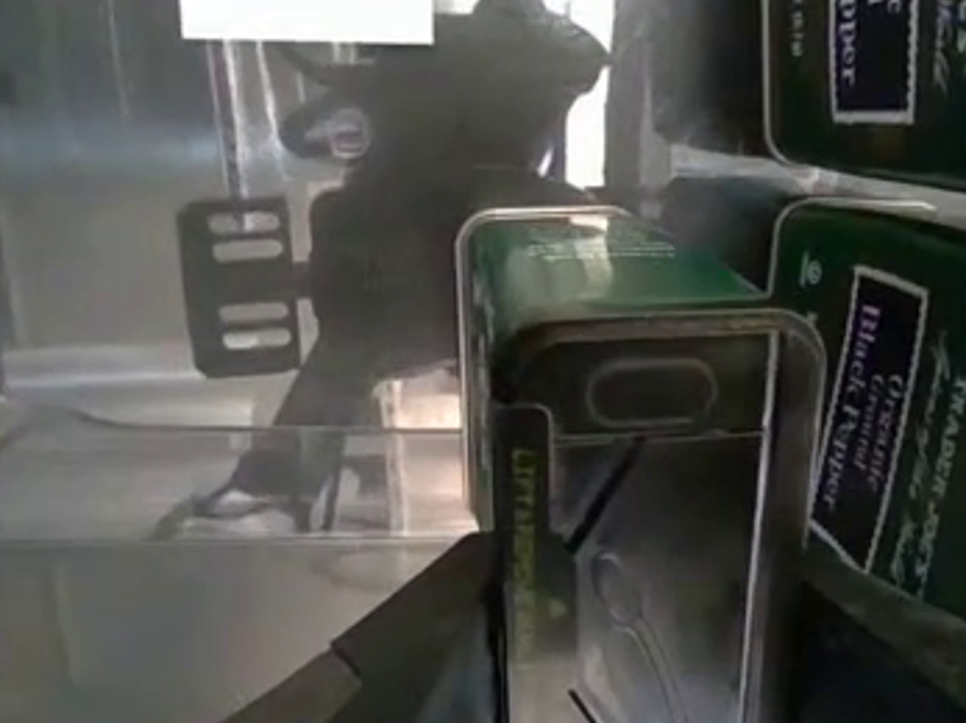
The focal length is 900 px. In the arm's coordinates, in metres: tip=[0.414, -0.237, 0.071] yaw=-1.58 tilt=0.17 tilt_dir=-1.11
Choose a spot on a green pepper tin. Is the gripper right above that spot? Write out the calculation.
Green pepper tin: at (641, 568)
Where the gripper would land: (639, 573)
Gap right in the image ≈ -0.006 m
Gap up in the image ≈ 0.012 m
Image right, in the arm's axes = (cos(yaw), sin(yaw)) = (cos(-1.58), sin(-1.58)) = (-0.009, -1.000)
Image up, in the arm's axes = (-sin(yaw), cos(yaw)) = (1.000, -0.009)
Move = gap right × image right + gap up × image up = -0.006 × (-0.009, -1.000) + 0.012 × (1.000, -0.009) = (0.012, 0.006) m
New position = tip + move = (0.414, -0.237) + (0.012, 0.006) = (0.426, -0.231) m
Length of the move = √(0.012² + 0.006²) = 0.013 m
Lined up (within 0.02 m)? 0.013 < 0.02, so yes
